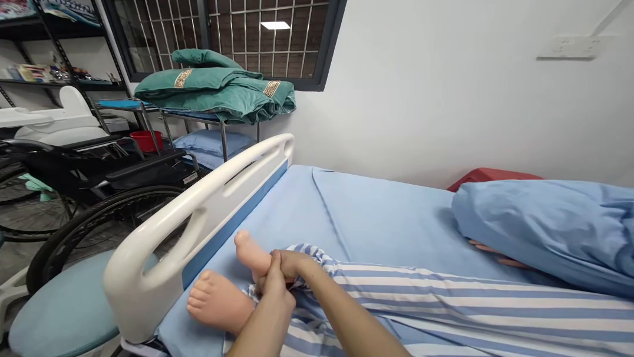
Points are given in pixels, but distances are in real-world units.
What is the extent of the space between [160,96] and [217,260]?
3.947 ft

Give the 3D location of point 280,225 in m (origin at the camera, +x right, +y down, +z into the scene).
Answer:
(-0.115, 0.191, 0.564)

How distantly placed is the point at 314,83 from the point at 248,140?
0.669 meters

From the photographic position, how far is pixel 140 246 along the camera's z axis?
0.209 meters

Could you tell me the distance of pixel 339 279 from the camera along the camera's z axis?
41.0 cm

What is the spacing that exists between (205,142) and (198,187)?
1071 millimetres

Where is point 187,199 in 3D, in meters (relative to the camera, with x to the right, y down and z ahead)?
(-0.221, 0.051, 0.273)

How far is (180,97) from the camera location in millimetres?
865

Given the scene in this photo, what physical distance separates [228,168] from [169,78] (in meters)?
0.958

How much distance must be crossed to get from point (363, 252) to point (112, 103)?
91.09 inches

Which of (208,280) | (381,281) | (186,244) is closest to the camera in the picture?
(208,280)

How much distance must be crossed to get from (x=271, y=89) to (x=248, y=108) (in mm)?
212

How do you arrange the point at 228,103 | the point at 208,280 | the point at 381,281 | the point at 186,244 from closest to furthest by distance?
the point at 208,280 < the point at 186,244 < the point at 381,281 < the point at 228,103

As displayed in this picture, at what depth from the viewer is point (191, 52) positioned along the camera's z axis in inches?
28.84

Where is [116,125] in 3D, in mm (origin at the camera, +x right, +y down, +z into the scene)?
(-1832, -641, 1242)

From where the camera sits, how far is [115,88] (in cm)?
121.5

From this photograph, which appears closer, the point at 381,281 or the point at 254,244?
the point at 254,244

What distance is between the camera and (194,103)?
0.836 m

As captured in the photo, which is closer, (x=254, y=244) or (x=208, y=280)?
(x=208, y=280)

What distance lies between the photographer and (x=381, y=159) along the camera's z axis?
162.4 cm

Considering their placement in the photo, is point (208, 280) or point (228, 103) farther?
point (228, 103)

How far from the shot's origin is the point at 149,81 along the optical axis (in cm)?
78.5

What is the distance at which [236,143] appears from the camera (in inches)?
47.15
